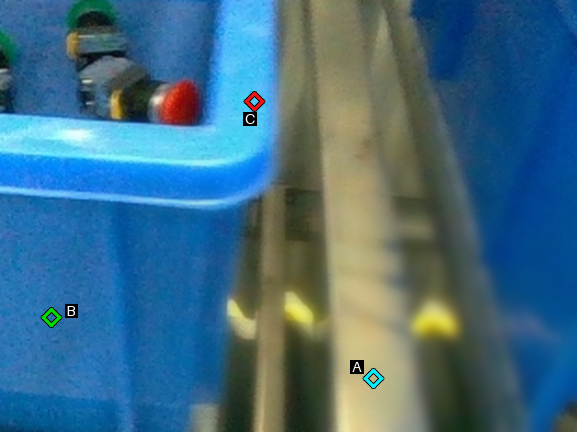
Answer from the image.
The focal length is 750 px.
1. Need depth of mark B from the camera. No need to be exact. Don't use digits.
twenty-four centimetres
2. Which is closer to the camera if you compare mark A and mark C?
mark C
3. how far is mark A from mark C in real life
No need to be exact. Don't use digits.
fifteen centimetres
